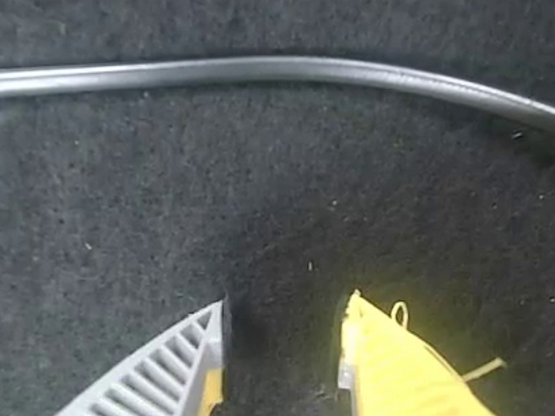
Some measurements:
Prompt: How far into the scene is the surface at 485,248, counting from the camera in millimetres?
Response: 123 mm

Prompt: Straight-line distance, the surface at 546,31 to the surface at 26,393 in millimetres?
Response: 125 mm

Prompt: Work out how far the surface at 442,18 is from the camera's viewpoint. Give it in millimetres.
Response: 113 mm

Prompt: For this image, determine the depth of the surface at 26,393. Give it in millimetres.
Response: 127 mm

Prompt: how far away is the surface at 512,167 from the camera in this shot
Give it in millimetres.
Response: 120 mm

